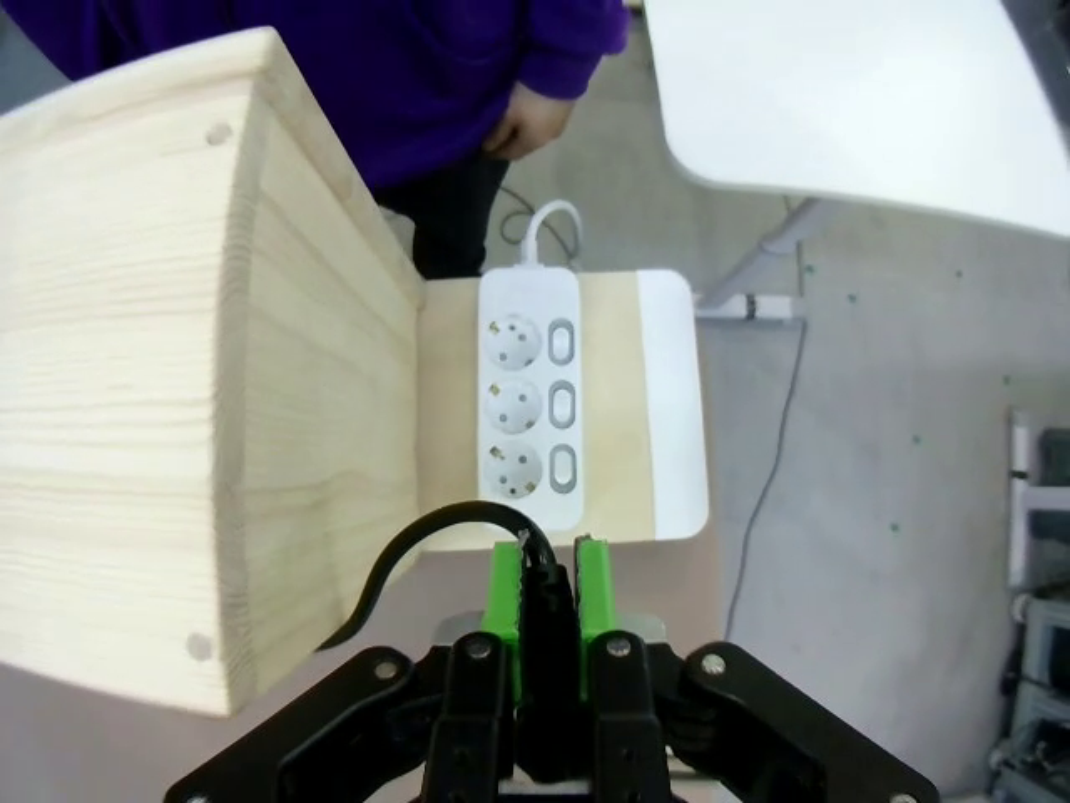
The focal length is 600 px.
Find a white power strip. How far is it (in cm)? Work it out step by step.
Location: (529, 419)
Endpoints: (478, 398), (582, 398)
Span in pixels = 582 - 478 = 104 px
Real span ≈ 6.8 cm
Distance from the camera = focal length × real span / span in pixels = 600 × 6.8 / 104 = 39.2 cm
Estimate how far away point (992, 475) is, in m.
1.385
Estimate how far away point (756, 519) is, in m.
1.388
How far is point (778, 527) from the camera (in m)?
1.384
